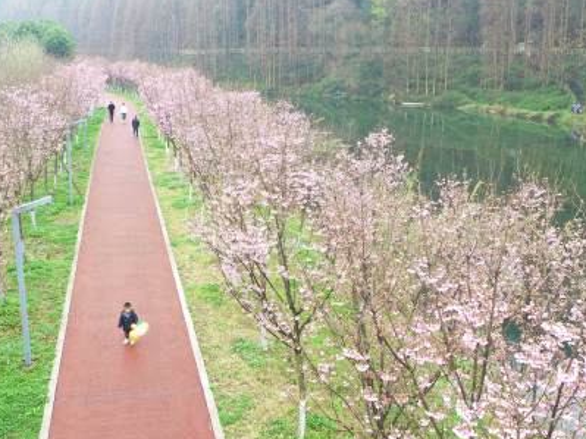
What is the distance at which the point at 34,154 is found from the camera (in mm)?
22729

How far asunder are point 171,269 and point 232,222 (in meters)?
6.17

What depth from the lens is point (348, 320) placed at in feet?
51.0

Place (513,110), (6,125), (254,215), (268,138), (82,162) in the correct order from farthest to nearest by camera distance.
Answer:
1. (513,110)
2. (82,162)
3. (6,125)
4. (268,138)
5. (254,215)

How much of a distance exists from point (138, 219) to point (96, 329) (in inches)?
374

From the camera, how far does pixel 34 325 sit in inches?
587

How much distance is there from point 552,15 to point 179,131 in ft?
162

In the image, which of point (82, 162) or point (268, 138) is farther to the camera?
point (82, 162)

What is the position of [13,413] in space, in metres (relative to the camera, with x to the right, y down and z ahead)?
(-5.16, 3.59, 11.39)

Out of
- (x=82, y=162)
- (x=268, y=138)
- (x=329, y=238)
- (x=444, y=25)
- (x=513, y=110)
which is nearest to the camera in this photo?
(x=329, y=238)

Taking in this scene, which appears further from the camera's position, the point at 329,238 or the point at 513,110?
the point at 513,110

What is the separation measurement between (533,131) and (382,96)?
26.9m

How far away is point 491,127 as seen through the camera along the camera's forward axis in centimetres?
5614

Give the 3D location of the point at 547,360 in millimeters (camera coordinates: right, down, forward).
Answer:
(2967, 1658, 7860)

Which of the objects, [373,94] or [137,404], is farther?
[373,94]

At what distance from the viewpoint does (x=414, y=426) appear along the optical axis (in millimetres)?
8813

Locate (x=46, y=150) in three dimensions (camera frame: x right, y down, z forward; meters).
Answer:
(-9.49, -2.65, 23.67)

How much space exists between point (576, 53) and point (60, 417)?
63007mm

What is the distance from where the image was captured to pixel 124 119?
173ft

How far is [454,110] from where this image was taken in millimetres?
67565

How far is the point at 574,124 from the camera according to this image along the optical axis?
178ft

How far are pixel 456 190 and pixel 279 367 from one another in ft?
29.6

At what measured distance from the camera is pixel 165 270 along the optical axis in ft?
61.1
